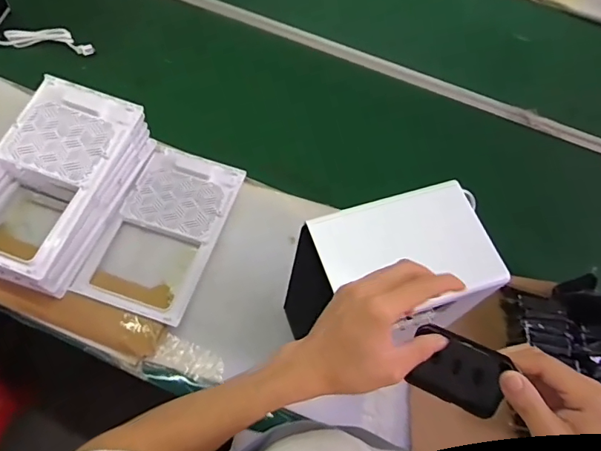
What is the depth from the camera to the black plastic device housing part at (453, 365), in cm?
42.5
